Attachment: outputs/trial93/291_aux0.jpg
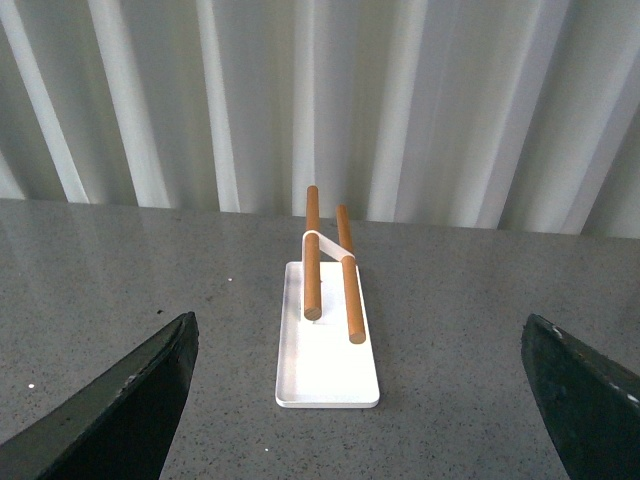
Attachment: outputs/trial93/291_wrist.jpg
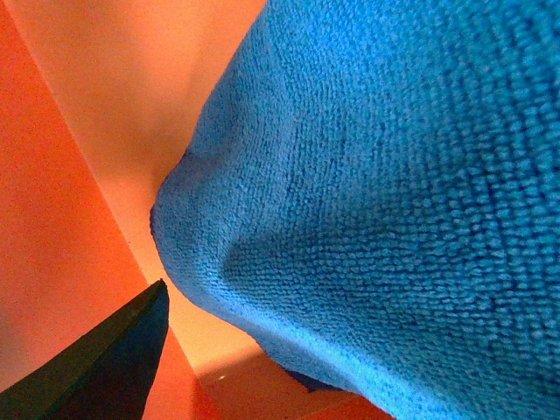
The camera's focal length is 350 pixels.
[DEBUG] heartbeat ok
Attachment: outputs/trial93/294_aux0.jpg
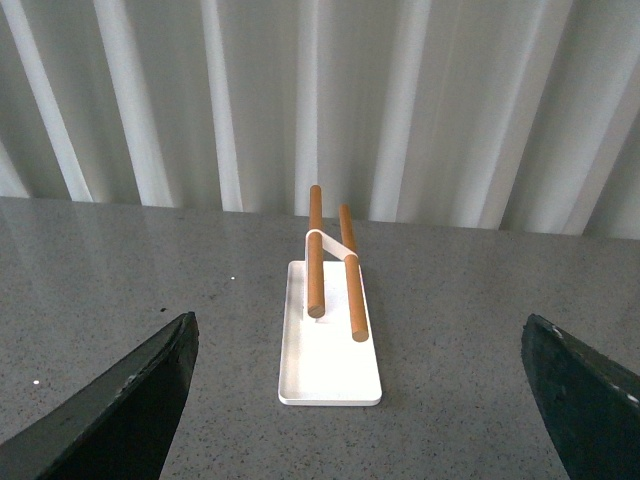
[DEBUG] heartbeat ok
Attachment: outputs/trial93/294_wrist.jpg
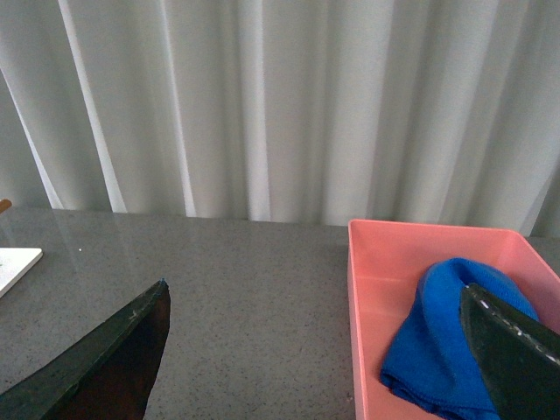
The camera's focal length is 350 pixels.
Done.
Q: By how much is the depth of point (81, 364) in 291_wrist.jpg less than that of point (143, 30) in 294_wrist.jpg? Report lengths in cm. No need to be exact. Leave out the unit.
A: 53
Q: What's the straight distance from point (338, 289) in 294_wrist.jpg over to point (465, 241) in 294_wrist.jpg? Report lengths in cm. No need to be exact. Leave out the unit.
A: 20
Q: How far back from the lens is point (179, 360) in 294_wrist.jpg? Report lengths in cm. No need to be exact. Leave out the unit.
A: 43
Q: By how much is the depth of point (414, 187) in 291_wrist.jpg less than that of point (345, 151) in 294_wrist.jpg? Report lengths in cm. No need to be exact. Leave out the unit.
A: 57
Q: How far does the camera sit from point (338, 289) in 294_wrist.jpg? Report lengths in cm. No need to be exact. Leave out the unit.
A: 54
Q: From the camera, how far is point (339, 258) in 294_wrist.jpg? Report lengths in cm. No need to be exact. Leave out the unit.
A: 61
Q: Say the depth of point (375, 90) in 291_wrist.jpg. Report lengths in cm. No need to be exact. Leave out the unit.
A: 7
